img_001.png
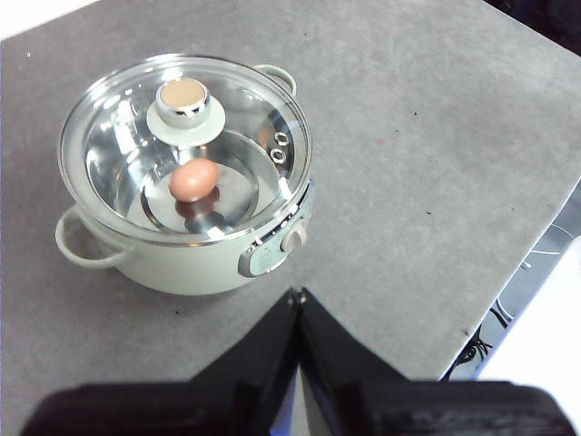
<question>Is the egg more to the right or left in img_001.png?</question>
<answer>Left.</answer>
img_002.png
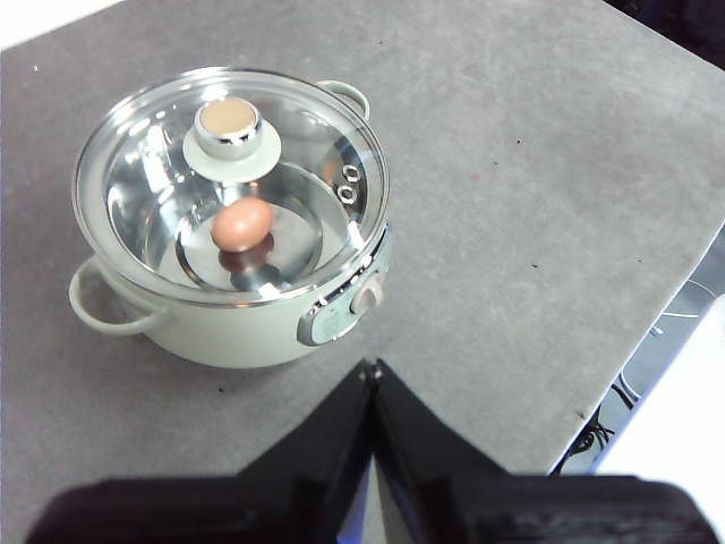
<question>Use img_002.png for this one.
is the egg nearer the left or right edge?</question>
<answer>Left.</answer>
